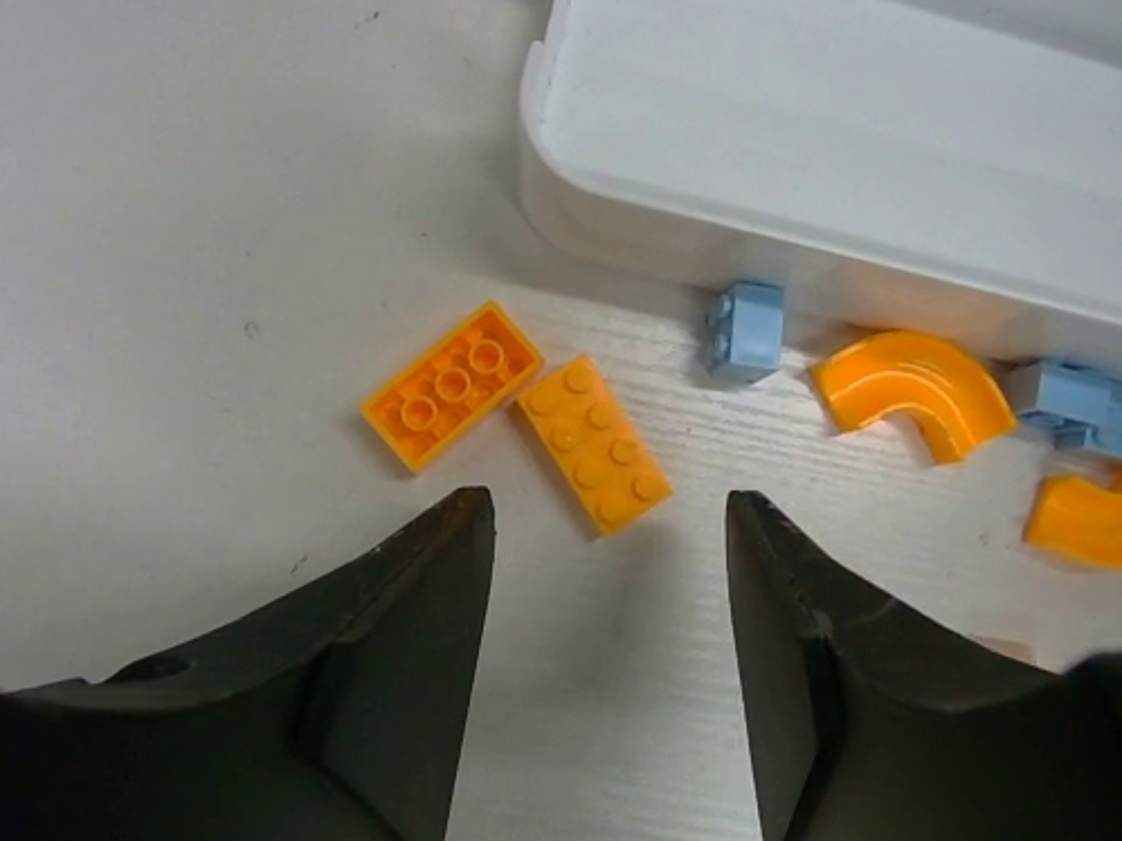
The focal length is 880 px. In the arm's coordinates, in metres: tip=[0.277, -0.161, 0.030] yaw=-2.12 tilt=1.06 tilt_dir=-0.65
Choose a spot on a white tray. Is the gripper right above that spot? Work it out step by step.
White tray: pixel (830, 109)
Spot straight below the gripper: (608, 512)
Gap right in the picture ≈ 0.048 m
Gap up in the picture ≈ 0.086 m
Picture right, in the arm's axes = (cos(yaw), sin(yaw)) = (cos(-2.12), sin(-2.12)) = (-0.522, -0.853)
Picture up, in the arm's axes = (-sin(yaw), cos(yaw)) = (0.853, -0.522)
Move = gap right × picture right + gap up × picture up = 0.048 × (-0.522, -0.853) + 0.086 × (0.853, -0.522) = (0.048, -0.086) m
New position = tip + move = (0.277, -0.161) + (0.048, -0.086) = (0.325, -0.247) m
Distance to move = √(0.048² + (-0.086)²) = 0.098 m
Lined up (within 0.02 m)? 0.098 ≥ 0.02, so no
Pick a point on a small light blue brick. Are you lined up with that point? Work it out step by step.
Small light blue brick: pixel (747, 329)
Spot straight below the gripper: (608, 512)
Gap right in the picture ≈ 0.026 m
Gap up in the picture ≈ 0.035 m
Picture right, in the arm's axes = (cos(yaw), sin(yaw)) = (cos(-2.12), sin(-2.12)) = (-0.522, -0.853)
Picture up, in the arm's axes = (-sin(yaw), cos(yaw)) = (0.853, -0.522)
Move = gap right × picture right + gap up × picture up = 0.026 × (-0.522, -0.853) + 0.035 × (0.853, -0.522) = (0.016, -0.040) m
New position = tip + move = (0.277, -0.161) + (0.016, -0.040) = (0.293, -0.201) m
Distance to move = √(0.016² + (-0.040)²) = 0.043 m
Lined up (within 0.02 m)? 0.043 ≥ 0.02, so no
